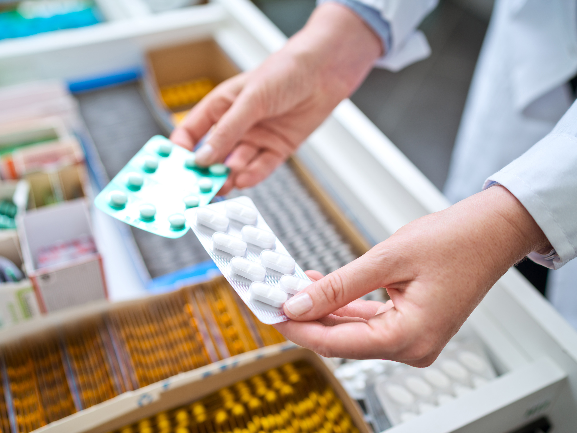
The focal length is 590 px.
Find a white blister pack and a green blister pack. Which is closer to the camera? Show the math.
White blister pack: at (248, 256), depth ≈ 29.2 cm
Green blister pack: at (161, 188), depth ≈ 32.9 cm
Compare the depths: 29.2 < 32.9
Closer to the camera: white blister pack
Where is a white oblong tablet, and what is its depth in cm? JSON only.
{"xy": [267, 294], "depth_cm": 27.3}
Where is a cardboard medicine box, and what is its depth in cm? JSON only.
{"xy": [61, 255], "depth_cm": 38.8}
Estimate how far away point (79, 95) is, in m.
0.560
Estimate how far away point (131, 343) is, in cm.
35.7
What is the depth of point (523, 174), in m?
0.265
